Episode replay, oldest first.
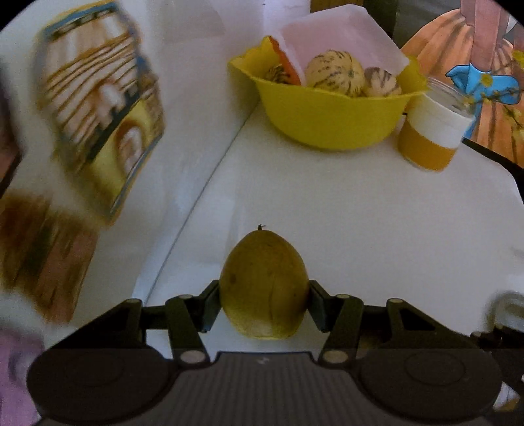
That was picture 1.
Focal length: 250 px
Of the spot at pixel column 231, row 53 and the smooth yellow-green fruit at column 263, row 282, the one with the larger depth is the spot at pixel column 231, row 53.
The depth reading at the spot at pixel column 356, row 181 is 0.232 m.
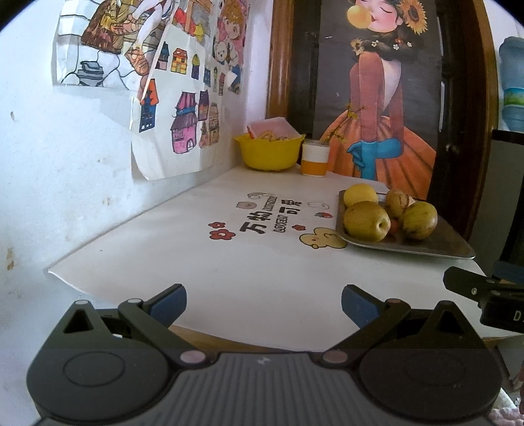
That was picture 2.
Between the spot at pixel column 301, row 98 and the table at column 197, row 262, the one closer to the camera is the table at column 197, row 262.
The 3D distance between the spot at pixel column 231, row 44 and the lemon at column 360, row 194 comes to 0.522 m.
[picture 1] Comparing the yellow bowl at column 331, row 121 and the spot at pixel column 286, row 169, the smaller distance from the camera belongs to the yellow bowl at column 331, row 121.
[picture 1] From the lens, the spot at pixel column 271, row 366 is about 0.054 m away.
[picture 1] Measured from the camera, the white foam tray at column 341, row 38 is 0.183 m away.
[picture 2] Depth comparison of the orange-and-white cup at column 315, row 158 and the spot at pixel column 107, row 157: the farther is the orange-and-white cup at column 315, row 158.
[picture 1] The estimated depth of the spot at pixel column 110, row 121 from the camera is 0.090 m.
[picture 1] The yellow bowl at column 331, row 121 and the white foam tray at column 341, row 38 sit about 0.097 m from each other.
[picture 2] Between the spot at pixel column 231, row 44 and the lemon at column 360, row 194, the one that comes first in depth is the lemon at column 360, row 194.
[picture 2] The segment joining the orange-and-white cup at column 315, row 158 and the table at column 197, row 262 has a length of 0.533 m.
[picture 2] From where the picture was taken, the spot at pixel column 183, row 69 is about 0.323 m away.
